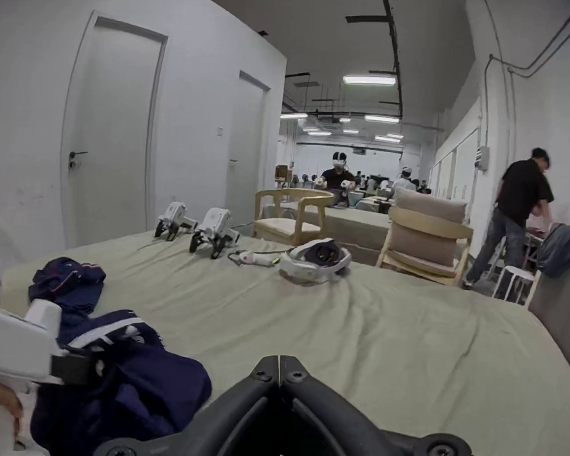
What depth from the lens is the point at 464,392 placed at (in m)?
0.276

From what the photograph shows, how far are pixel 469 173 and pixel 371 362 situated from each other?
4.956m

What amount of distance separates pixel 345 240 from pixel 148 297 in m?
1.764

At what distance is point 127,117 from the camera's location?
168.5 cm

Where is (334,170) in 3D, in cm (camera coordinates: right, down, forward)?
(74.7, -87.9, 345.6)

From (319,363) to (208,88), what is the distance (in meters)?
2.924

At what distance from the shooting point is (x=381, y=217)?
2.476 m

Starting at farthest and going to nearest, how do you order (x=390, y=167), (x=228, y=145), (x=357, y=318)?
1. (x=390, y=167)
2. (x=228, y=145)
3. (x=357, y=318)

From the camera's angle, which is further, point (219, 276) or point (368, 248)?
point (368, 248)

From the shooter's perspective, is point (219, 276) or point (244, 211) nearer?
point (219, 276)

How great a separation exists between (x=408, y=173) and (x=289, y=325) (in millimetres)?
4812

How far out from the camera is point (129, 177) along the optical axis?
184.6 centimetres

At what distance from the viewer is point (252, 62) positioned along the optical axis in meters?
2.898

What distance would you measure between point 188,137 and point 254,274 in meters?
2.171

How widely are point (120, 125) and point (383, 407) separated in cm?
246.0

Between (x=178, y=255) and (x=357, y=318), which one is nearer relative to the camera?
(x=357, y=318)

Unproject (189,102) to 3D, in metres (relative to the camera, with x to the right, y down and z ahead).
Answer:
(-1.019, -1.397, 2.207)

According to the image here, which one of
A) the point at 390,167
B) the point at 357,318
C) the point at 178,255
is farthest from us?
the point at 390,167

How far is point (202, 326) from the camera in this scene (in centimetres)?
45.0

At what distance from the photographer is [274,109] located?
144.52 inches

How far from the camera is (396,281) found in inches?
31.83

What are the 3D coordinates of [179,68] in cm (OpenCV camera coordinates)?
(-107.8, -172.2, 194.3)

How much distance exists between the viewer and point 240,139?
10.533 ft
